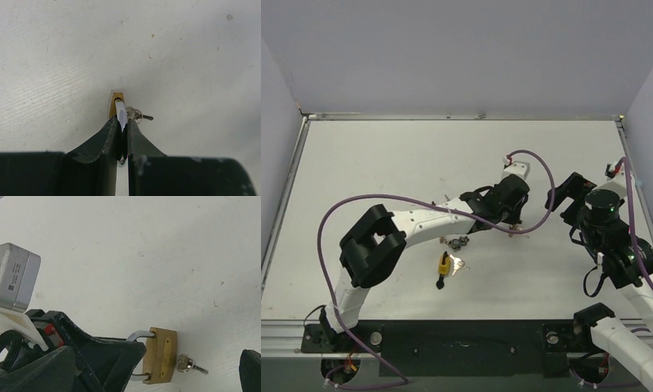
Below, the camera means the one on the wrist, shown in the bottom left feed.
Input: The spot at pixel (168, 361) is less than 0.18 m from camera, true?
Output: No
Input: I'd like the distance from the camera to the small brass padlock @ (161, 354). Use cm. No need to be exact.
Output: Seen from the camera, the small brass padlock @ (161, 354) lies at a depth of 35 cm.
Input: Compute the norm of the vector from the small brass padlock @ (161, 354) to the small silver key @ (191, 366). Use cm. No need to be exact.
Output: The real-world distance between the small brass padlock @ (161, 354) and the small silver key @ (191, 366) is approximately 5 cm.
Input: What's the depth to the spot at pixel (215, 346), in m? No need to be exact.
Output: The estimated depth of the spot at pixel (215, 346) from the camera is 0.36 m.
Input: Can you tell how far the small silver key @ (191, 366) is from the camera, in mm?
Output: From where the picture was taken, the small silver key @ (191, 366) is about 367 mm away.
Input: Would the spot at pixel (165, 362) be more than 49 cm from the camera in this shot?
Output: No
